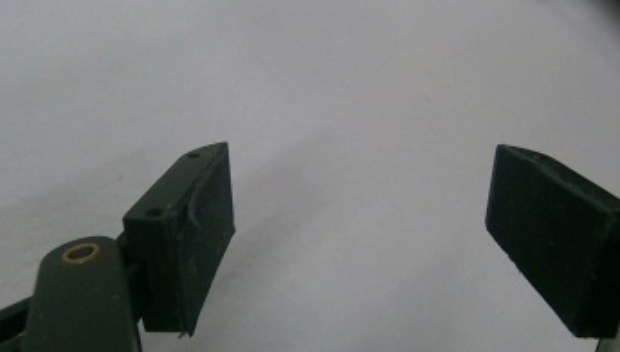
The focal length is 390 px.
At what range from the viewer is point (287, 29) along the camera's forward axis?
0.661ft

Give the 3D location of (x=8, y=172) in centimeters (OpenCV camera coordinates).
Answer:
(-9.7, -0.1, 12.8)

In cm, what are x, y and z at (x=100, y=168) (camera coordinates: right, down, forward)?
(-7.3, -0.3, 13.8)

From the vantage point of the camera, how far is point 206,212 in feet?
0.273

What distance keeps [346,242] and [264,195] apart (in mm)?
39

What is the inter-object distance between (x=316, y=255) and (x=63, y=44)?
0.423ft

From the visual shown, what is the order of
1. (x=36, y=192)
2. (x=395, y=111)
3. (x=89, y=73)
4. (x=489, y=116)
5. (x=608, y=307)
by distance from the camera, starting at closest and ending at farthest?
(x=608, y=307), (x=36, y=192), (x=89, y=73), (x=395, y=111), (x=489, y=116)

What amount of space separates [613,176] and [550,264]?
0.223 meters

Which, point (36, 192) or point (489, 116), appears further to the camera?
point (489, 116)

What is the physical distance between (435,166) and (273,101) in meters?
0.087

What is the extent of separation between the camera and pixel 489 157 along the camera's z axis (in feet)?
0.698

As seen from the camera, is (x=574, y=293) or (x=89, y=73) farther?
(x=89, y=73)

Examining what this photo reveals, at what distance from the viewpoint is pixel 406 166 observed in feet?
0.620

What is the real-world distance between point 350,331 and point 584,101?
0.253 meters

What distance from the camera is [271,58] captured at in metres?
0.189

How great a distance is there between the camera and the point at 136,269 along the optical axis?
6.8 centimetres

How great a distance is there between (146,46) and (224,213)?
4.24 inches

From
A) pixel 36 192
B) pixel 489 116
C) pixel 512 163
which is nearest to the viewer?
pixel 512 163

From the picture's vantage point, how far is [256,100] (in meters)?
0.175

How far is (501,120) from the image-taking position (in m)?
0.232

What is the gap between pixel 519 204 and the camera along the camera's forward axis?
0.303ft

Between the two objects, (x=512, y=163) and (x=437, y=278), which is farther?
(x=437, y=278)

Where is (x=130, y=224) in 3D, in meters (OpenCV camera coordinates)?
(-0.030, 0.008, 0.068)
